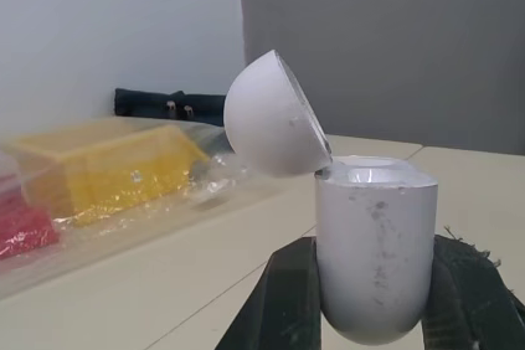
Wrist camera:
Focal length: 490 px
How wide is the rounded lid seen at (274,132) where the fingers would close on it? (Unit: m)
0.015 meters or so.

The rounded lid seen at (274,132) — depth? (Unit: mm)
Somewhere near 79 millimeters.

